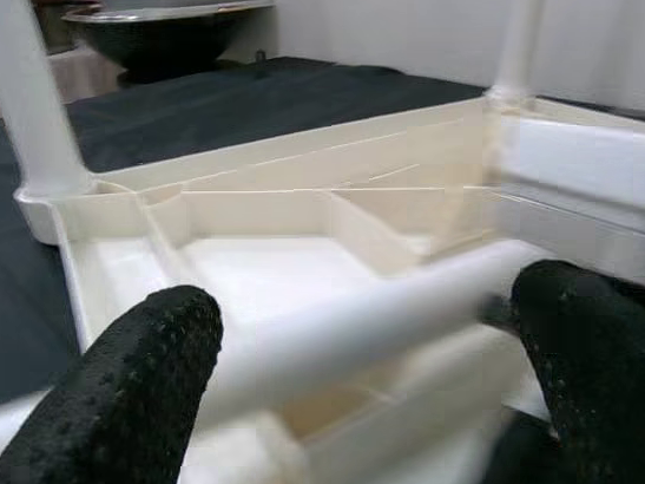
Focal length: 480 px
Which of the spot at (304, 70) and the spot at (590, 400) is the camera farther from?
The spot at (304, 70)
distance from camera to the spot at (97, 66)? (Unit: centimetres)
Roughly 107.4 centimetres
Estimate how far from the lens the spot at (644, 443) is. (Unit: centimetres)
Roughly 6.1 centimetres
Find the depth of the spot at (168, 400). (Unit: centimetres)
Roughly 7.4 centimetres
